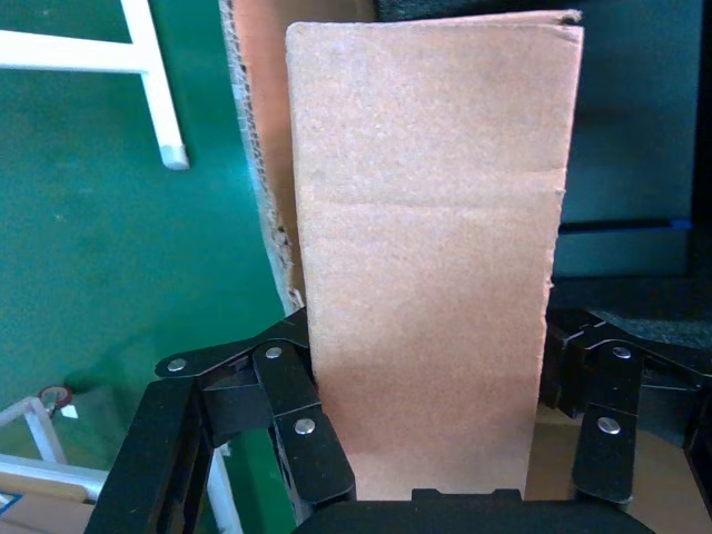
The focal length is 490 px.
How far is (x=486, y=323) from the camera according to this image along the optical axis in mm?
110

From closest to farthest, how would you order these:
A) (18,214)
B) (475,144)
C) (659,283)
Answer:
(475,144)
(659,283)
(18,214)

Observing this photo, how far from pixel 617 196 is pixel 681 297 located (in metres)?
0.097

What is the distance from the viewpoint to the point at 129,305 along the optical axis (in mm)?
1817

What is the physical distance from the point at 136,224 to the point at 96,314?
1.576ft

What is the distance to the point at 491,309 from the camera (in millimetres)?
109

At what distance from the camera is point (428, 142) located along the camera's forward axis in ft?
0.324

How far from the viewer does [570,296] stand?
0.381 meters

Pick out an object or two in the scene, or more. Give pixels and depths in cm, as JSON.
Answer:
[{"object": "small cardboard box", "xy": [434, 256], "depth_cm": 10.7}]

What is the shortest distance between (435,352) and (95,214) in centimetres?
181.3

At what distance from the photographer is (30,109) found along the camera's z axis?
158.5 centimetres

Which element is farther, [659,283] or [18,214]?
[18,214]

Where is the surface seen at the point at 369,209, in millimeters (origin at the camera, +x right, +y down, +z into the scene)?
(3, -12, 106)

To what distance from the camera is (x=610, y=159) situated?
38.0cm

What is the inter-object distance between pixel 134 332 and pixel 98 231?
1.294 feet

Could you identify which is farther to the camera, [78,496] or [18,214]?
[18,214]

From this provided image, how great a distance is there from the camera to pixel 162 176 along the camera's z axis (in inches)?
59.77

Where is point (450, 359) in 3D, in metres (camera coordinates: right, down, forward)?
(0.023, 0.022, 0.115)
